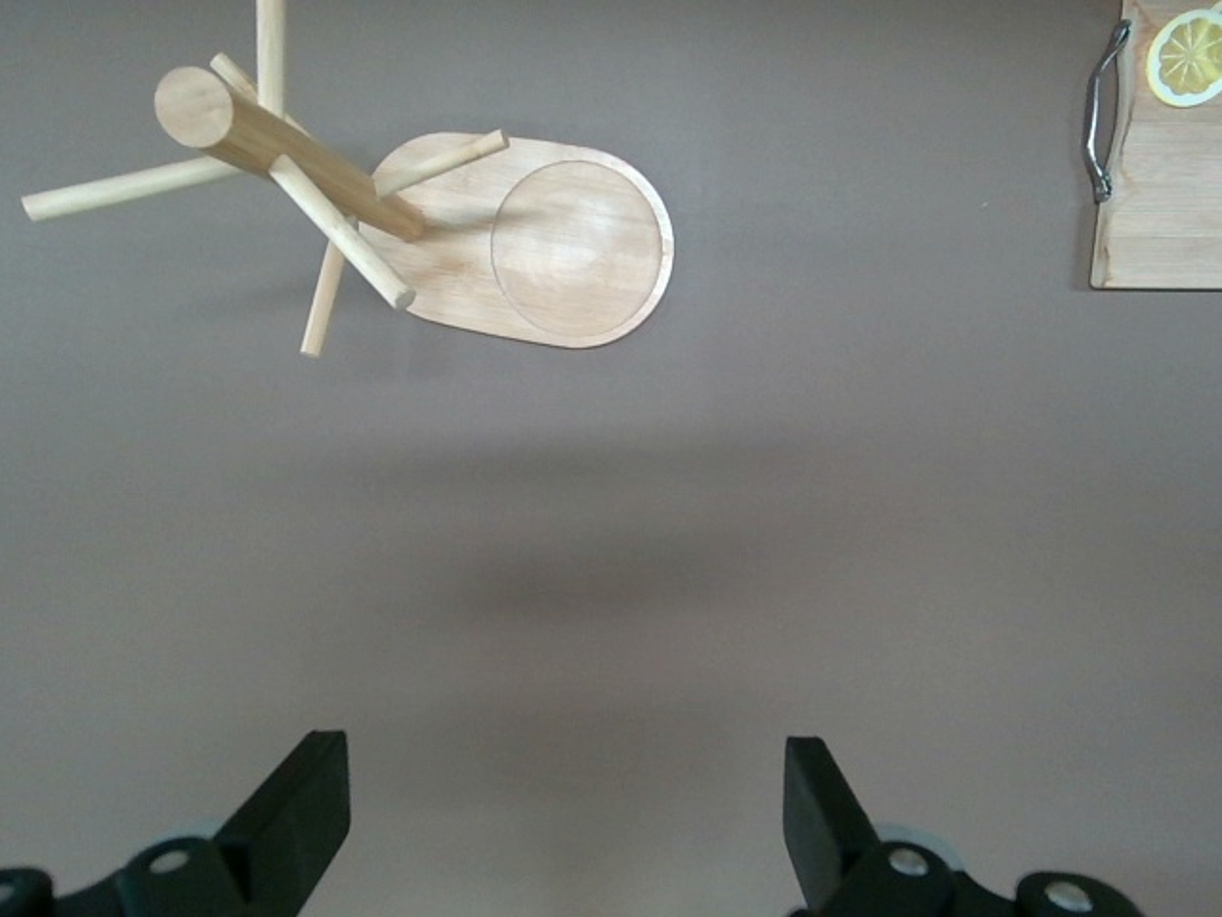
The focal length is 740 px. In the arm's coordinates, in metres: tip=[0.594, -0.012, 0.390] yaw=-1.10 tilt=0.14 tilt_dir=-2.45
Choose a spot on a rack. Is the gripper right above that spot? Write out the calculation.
Rack: at (554, 258)
Where the gripper would land: (585, 432)
Offset right in the image ≈ -0.017 m
Offset up in the image ≈ 0.122 m
Image right, in the arm's axes = (cos(yaw), sin(yaw)) = (cos(-1.10), sin(-1.10)) = (0.454, -0.891)
Image up, in the arm's axes = (-sin(yaw), cos(yaw)) = (0.891, 0.454)
Move = offset right × image right + offset up × image up = -0.017 × (0.454, -0.891) + 0.122 × (0.891, 0.454) = (0.101, 0.071) m
Goal = tip + move = (0.594, -0.012) + (0.101, 0.071) = (0.695, 0.059) m
Length of the move = √(0.101² + 0.071²) = 0.123 m
Lined up (within 0.02 m)? 0.123 ≥ 0.02, so no
